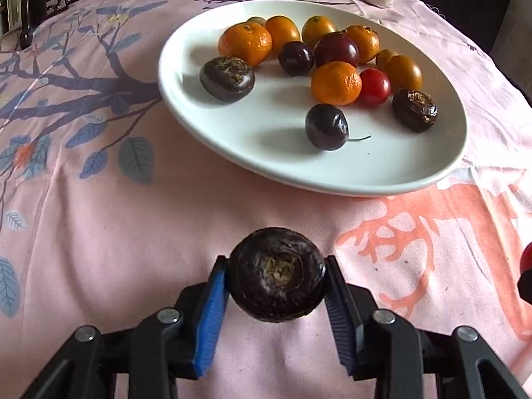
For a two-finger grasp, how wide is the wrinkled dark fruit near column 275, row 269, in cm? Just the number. 3.9
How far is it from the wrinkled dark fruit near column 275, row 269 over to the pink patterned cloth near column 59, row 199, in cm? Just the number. 14.9
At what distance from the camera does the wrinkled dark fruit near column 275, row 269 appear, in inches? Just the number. 4.3
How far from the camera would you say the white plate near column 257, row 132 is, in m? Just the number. 0.189
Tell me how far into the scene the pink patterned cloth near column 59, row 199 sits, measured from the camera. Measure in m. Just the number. 0.148
